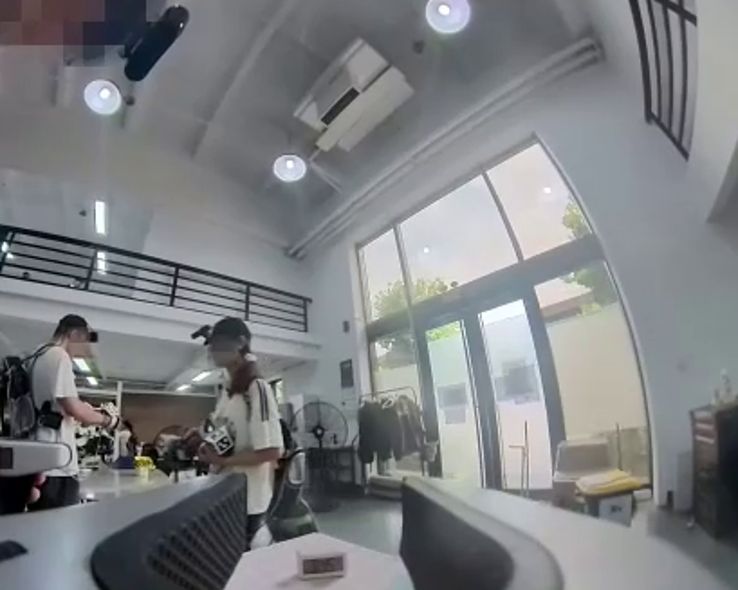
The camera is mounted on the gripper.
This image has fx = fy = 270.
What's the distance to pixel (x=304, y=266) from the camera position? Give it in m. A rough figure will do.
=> 6.1
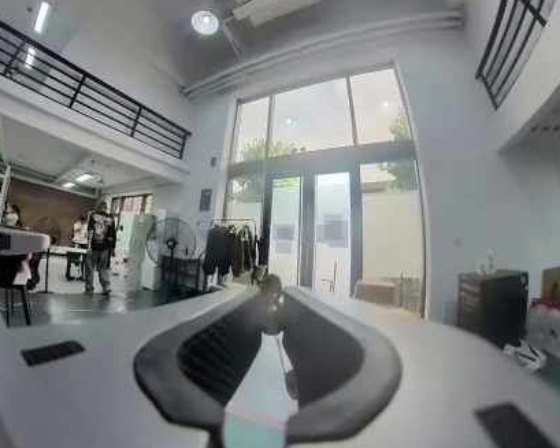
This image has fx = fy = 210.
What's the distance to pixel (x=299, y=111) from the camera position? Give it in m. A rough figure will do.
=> 3.7
